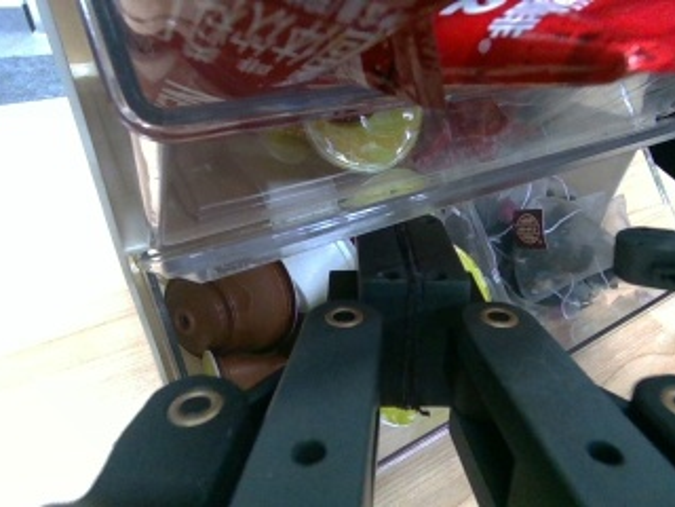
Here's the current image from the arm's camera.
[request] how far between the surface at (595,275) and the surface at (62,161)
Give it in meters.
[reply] Roughly 0.339 m in a straight line.
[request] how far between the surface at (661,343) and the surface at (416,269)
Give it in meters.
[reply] Roughly 0.303 m in a straight line.
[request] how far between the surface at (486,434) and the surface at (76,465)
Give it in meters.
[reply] Roughly 0.205 m in a straight line.
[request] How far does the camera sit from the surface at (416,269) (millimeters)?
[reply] The depth is 92 mm.
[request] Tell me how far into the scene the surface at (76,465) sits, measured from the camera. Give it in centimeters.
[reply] 20.9 cm.
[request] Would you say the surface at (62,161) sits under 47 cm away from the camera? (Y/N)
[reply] Y
